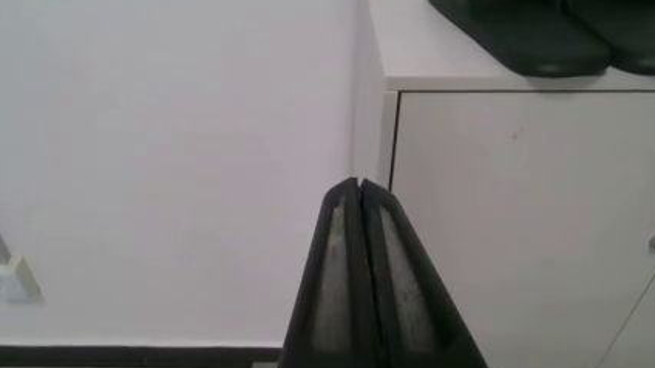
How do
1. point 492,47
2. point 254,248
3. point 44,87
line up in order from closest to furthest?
point 492,47 → point 44,87 → point 254,248

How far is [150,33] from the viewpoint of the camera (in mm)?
541

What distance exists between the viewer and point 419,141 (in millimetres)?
315

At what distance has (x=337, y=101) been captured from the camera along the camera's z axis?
1.922 ft

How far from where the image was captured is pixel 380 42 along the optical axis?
1.058 feet

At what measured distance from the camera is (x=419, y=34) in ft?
1.10

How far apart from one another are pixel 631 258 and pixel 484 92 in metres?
0.21

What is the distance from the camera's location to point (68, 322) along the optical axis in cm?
80.9

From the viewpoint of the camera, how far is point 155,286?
29.95 inches

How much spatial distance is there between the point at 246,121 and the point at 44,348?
58.7 centimetres

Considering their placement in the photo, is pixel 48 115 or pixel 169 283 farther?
pixel 169 283

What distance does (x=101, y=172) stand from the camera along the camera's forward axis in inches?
25.10

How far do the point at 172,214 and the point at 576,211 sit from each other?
506mm

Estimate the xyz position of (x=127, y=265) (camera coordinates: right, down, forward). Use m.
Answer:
(-0.301, 0.122, 0.732)

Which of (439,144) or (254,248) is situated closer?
(439,144)

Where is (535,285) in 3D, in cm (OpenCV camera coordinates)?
(16.9, 8.3, 40.5)

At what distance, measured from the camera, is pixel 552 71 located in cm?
28.8

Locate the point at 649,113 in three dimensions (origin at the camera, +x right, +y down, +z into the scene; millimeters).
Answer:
(199, -43, 313)

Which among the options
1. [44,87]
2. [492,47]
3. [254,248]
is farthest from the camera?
[254,248]

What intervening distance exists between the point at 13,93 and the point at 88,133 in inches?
3.57

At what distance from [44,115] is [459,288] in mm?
511

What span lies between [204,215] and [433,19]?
432 mm

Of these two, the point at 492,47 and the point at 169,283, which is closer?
the point at 492,47
